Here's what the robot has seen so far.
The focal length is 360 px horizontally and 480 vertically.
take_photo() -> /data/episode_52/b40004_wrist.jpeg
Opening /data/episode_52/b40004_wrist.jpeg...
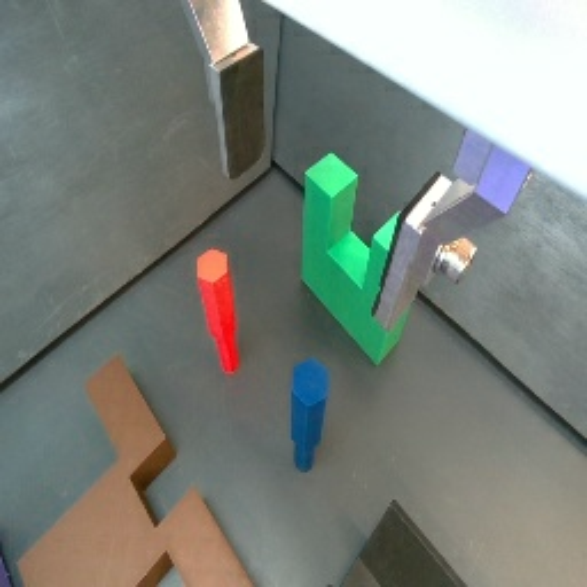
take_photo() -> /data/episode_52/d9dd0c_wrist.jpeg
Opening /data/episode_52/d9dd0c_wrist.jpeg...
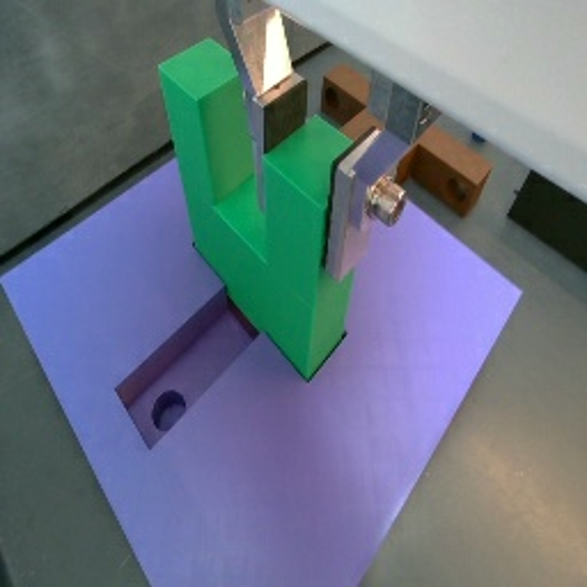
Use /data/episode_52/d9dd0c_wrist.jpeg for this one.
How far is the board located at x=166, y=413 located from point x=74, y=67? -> 0.250m.
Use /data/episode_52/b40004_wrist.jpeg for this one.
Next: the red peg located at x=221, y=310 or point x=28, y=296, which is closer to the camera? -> The red peg located at x=221, y=310.
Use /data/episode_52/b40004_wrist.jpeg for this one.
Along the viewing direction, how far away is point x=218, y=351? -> 0.295m.
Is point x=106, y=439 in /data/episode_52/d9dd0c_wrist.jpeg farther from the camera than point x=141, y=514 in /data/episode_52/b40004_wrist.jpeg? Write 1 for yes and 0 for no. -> 0
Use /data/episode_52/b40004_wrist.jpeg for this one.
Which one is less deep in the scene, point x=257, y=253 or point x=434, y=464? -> Point x=434, y=464.
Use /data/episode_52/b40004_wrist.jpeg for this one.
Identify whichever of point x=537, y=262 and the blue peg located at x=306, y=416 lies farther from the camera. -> Point x=537, y=262.
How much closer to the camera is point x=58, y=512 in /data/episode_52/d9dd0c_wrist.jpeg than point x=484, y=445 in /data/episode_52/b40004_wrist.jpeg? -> 0.077m.
